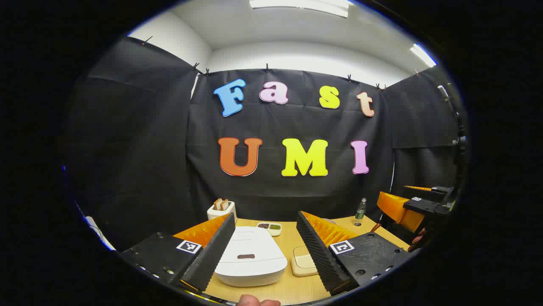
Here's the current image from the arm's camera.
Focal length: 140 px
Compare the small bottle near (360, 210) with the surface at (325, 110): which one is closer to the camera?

The small bottle near (360, 210) is nearer the lens.

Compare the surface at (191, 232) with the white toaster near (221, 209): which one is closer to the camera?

The surface at (191, 232) is nearer the lens.

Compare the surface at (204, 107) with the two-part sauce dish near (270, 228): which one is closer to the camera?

The two-part sauce dish near (270, 228) is nearer the lens.

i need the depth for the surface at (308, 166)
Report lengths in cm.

About 92.7 centimetres.

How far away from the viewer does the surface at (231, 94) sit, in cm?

The surface at (231, 94) sits about 94.6 centimetres away.

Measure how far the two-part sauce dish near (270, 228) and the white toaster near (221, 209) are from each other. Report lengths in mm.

They're about 303 millimetres apart.

